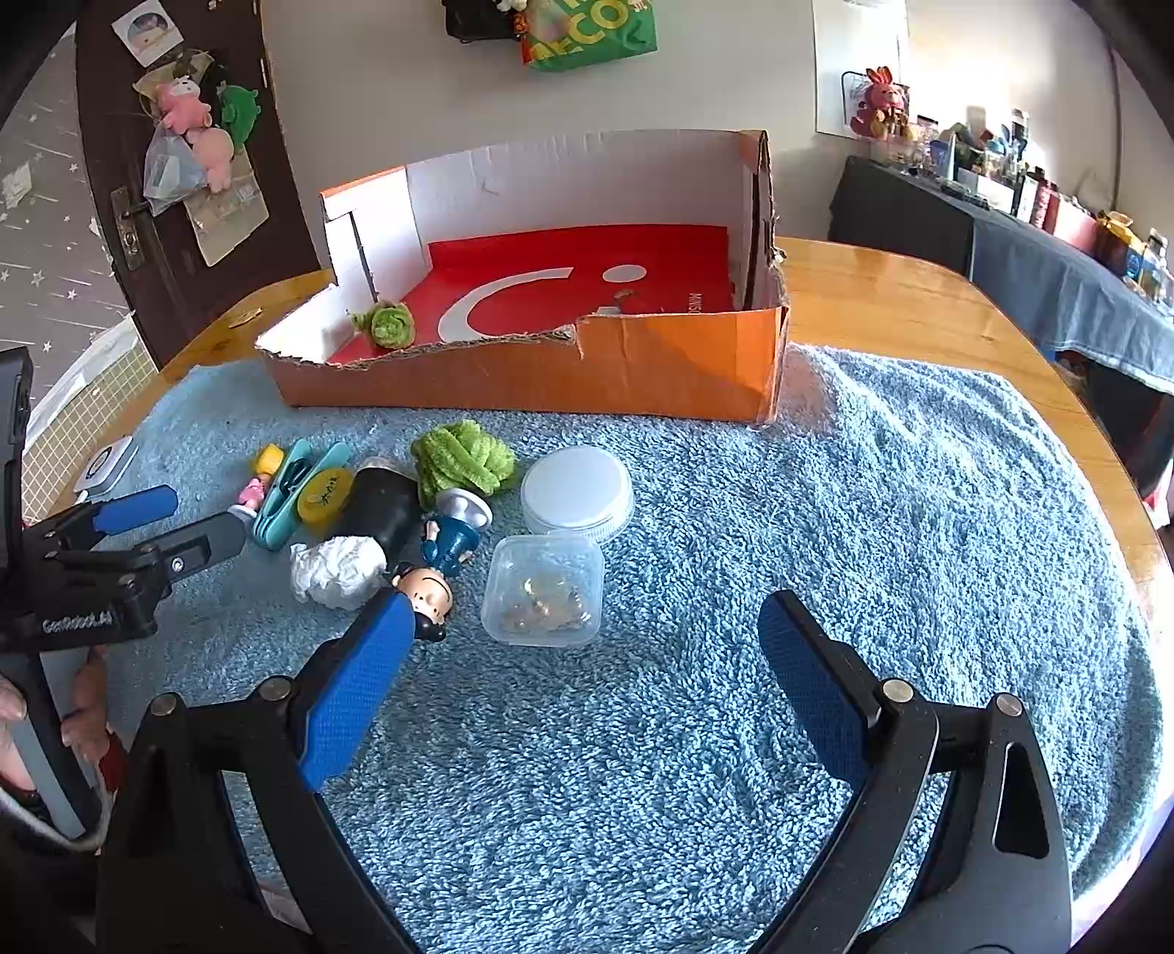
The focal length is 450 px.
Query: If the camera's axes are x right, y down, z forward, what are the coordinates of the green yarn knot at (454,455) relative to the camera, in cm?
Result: (-4.4, -0.5, 15.0)
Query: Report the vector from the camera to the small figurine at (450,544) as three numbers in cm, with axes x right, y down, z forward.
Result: (-4.3, 2.4, 13.9)
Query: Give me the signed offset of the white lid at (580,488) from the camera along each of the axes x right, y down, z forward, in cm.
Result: (-0.1, 0.6, 15.3)
